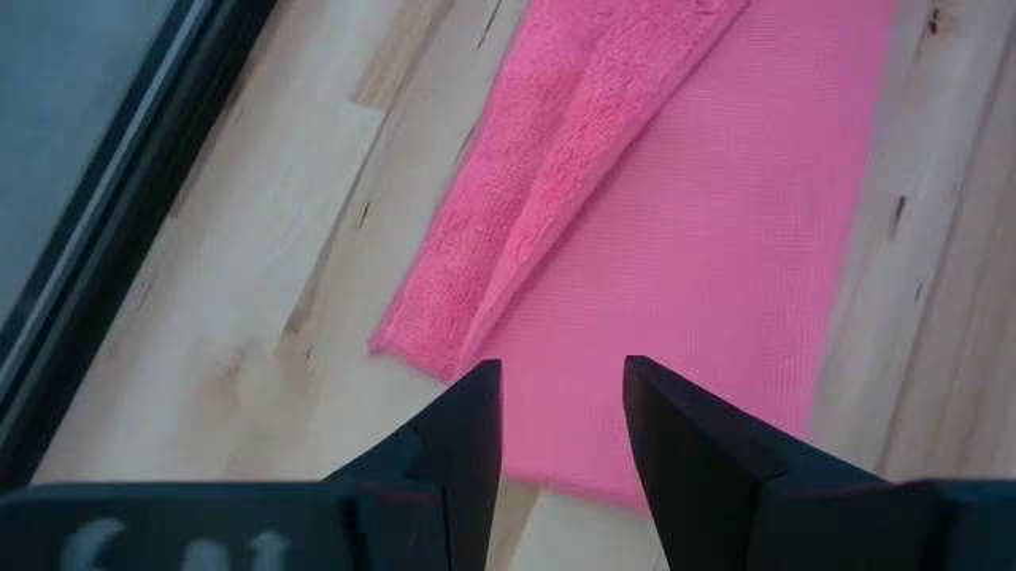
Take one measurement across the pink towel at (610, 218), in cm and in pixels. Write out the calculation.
True size ≈ 15.3 cm
Edge pixels: (452, 182), (837, 271)
Size in pixels = sqrt((837 - 452)^2 + (271 - 182)^2) = 395 px
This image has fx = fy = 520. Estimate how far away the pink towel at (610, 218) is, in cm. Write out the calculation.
Distance = focal length * true size / size in pixels = 520 * 15.3 / 395 = 20.1 cm
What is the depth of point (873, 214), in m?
0.18
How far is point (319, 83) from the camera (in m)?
0.26
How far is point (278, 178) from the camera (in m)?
0.25
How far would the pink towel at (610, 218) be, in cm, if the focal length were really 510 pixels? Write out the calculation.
Distance = focal length * true size / size in pixels = 510 * 15.3 / 395 = 19.8 cm
